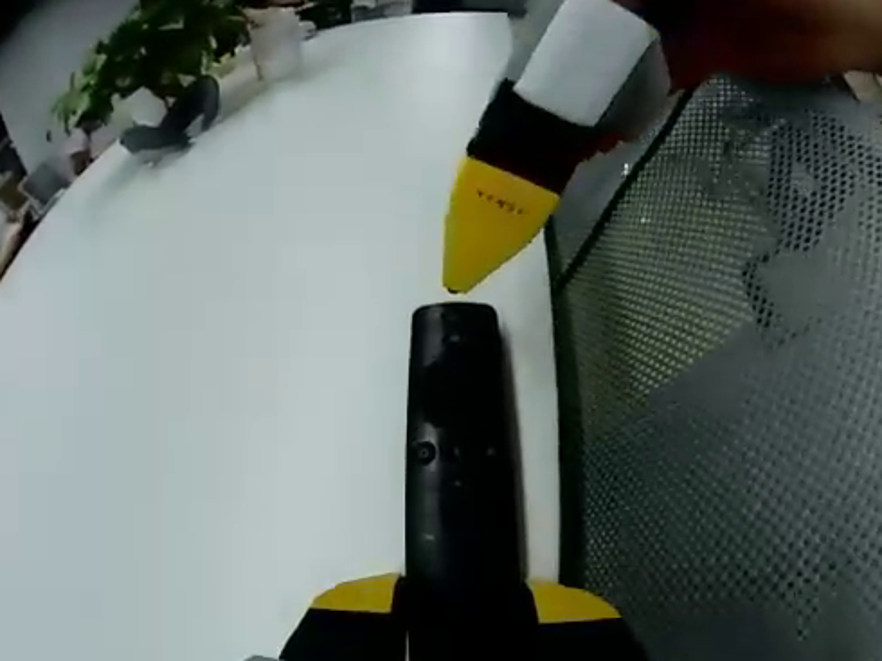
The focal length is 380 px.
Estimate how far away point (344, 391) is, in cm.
15.9
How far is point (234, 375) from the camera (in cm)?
16.4
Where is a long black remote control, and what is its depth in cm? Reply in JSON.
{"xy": [468, 606], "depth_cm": 10.8}
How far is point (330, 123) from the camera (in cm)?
29.4
